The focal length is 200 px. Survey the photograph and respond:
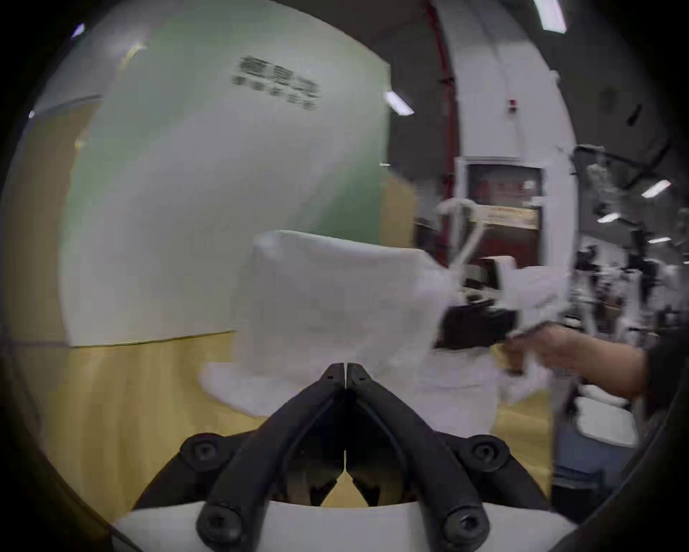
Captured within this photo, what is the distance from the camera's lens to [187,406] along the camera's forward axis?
235mm

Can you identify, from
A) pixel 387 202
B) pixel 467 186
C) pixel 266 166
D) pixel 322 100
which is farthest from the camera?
pixel 467 186

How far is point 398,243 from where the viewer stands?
112.7 centimetres

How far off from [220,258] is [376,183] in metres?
0.731

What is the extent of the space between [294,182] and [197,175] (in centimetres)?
30.2

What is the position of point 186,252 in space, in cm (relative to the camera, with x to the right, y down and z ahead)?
(-38.8, -5.9, 40.3)

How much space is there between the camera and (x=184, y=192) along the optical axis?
372 mm

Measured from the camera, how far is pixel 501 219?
3.314 ft

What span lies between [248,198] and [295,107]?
15.08 inches

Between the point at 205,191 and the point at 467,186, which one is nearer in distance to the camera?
the point at 205,191

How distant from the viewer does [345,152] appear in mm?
725

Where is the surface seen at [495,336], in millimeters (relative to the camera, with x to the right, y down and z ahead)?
(170, 67, 184)

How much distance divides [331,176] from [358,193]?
0.153m

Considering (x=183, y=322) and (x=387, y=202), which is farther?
(x=387, y=202)

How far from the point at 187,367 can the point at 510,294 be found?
591mm

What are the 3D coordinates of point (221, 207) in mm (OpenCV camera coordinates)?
(-321, -180, 453)

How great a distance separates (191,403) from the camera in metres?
0.246

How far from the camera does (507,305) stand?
0.181 metres

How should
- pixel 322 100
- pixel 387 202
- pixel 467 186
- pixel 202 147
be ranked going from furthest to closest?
pixel 467 186
pixel 387 202
pixel 322 100
pixel 202 147

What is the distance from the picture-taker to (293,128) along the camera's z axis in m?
0.554

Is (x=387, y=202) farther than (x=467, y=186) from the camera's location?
No

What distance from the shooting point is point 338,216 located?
0.750 meters

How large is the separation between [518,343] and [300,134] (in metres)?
0.779
